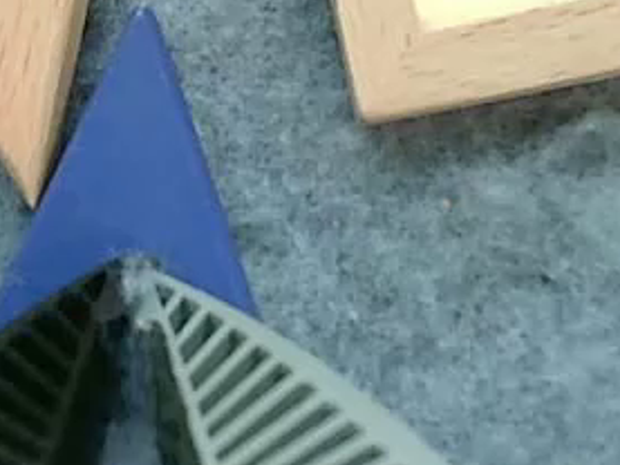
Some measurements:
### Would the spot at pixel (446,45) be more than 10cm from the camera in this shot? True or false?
True

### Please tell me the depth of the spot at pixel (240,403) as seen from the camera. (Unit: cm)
10.0cm

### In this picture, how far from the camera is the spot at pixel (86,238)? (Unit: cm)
12.7cm

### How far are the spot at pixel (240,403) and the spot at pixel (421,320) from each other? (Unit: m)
0.042m

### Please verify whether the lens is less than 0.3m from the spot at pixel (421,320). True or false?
True

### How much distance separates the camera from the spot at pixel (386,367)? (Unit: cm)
13.6cm

